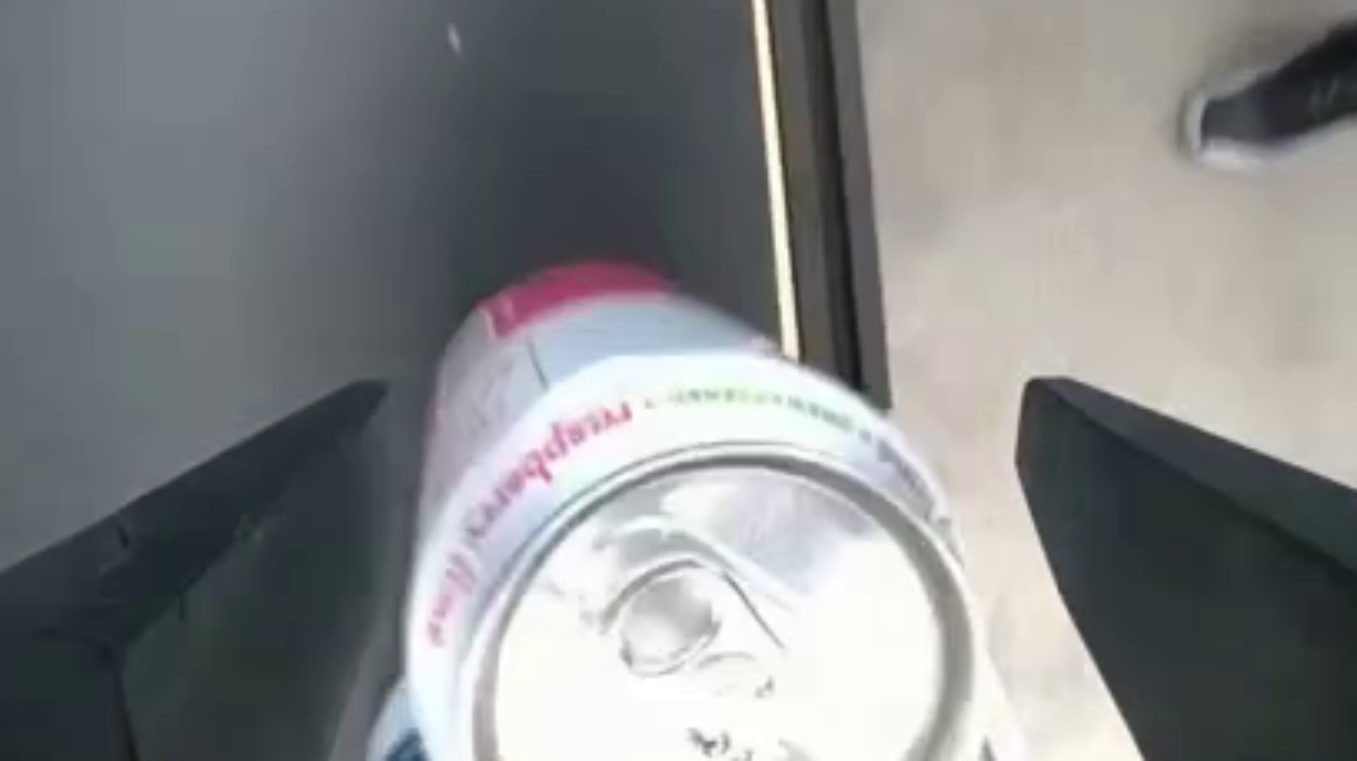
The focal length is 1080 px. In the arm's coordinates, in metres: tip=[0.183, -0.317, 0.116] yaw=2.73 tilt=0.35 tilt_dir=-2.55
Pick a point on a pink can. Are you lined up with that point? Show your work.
Pink can: at (656, 586)
Where the gripper would land: (714, 433)
Error right in the image ≈ -0.004 m
Error up in the image ≈ -0.017 m
Image right, in the arm's axes = (cos(yaw), sin(yaw)) = (cos(2.73), sin(2.73)) = (-0.916, 0.400)
Image up, in the arm's axes = (-sin(yaw), cos(yaw)) = (-0.400, -0.916)
Move = error right * image right + error up * image up = -0.004 * (-0.916, 0.400) + (-0.017) * (-0.400, -0.916) = (0.010, 0.014) m
Target = tip + move = (0.183, -0.317) + (0.010, 0.014) = (0.193, -0.303) m
Length of the move = sqrt(0.010^2 + 0.014^2) = 0.017 m
Lined up (within 0.02 m)? 0.017 < 0.02, so yes
